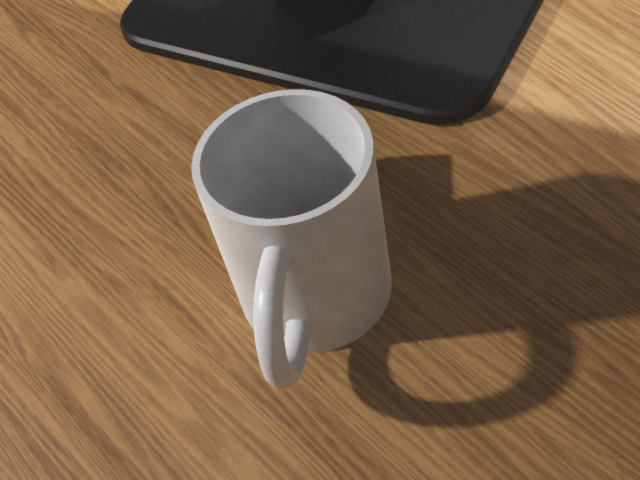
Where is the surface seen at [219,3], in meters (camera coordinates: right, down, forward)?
(-0.056, -0.133, 0.490)

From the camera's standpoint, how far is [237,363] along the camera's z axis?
1.175 ft

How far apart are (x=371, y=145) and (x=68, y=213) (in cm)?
18.4

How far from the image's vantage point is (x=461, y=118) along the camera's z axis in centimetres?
41.8

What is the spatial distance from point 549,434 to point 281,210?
144mm

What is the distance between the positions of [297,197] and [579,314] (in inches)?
4.96

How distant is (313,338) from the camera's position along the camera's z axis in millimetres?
347

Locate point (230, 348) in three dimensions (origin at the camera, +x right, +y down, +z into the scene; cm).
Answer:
(-3.7, 4.5, 36.3)

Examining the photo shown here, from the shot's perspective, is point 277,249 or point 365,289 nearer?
point 277,249

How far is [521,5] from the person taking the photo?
452mm

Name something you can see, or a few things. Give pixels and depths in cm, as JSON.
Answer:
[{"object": "mug", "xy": [315, 248], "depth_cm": 30.3}]

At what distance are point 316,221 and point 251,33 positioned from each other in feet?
0.686

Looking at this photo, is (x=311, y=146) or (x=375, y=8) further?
(x=375, y=8)

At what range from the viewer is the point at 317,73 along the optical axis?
1.452 ft

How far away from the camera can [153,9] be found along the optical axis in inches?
19.48

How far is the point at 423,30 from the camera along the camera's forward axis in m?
0.451

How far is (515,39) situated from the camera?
439 millimetres
